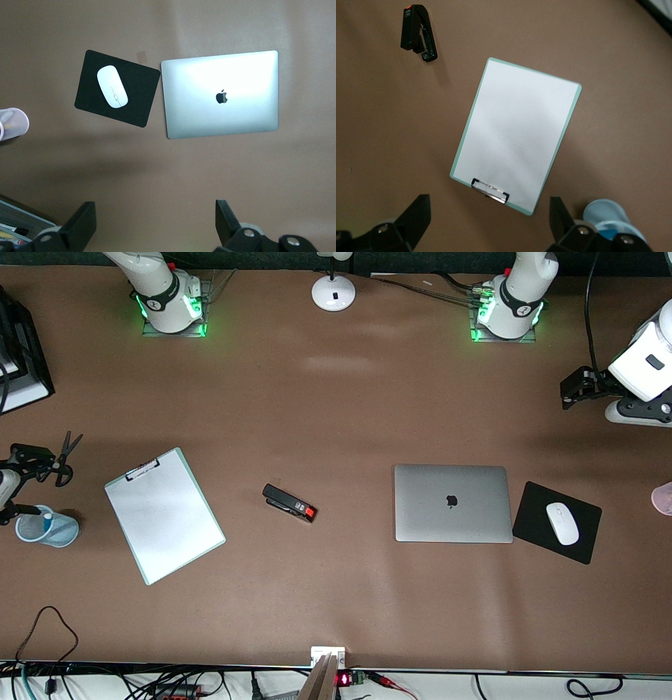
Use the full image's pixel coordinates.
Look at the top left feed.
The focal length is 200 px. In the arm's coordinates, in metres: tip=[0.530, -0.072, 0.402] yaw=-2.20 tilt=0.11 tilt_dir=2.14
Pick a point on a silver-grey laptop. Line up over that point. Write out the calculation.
Silver-grey laptop: pixel (220, 94)
Spot straight below the gripper: (171, 123)
Gap right in the picture ~ 0.132 m
Gap up in the picture ~ 0.074 m
Picture right, in the arm's axes = (cos(yaw), sin(yaw)) = (cos(-2.20), sin(-2.20)) = (-0.589, -0.808)
Picture up, in the arm's axes = (-sin(yaw), cos(yaw)) = (0.808, -0.589)
Move = gap right * picture right + gap up * picture up = 0.132 * (-0.589, -0.808) + 0.074 * (0.808, -0.589) = (-0.018, -0.150) m
Target = tip + move = (0.530, -0.072) + (-0.018, -0.150) = (0.512, -0.222) m
Length of the move = sqrt((-0.018)**2 + (-0.150)**2) = 0.151 m
Already lined up (within 0.02 m)? 0.151 >= 0.02, so no
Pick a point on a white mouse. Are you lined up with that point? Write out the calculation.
White mouse: pixel (113, 86)
Spot straight below the gripper: (171, 123)
Gap right in the picture ~ -0.150 m
Gap up in the picture ~ 0.100 m
Picture right, in the arm's axes = (cos(yaw), sin(yaw)) = (cos(-2.20), sin(-2.20)) = (-0.589, -0.808)
Picture up, in the arm's axes = (-sin(yaw), cos(yaw)) = (0.808, -0.589)
Move = gap right * picture right + gap up * picture up = -0.150 * (-0.589, -0.808) + 0.100 * (0.808, -0.589) = (0.169, 0.062) m
Target = tip + move = (0.530, -0.072) + (0.169, 0.062) = (0.699, -0.010) m
Length of the move = sqrt(0.169**2 + 0.062**2) = 0.180 m
Lined up (within 0.02 m)? 0.180 >= 0.02, so no
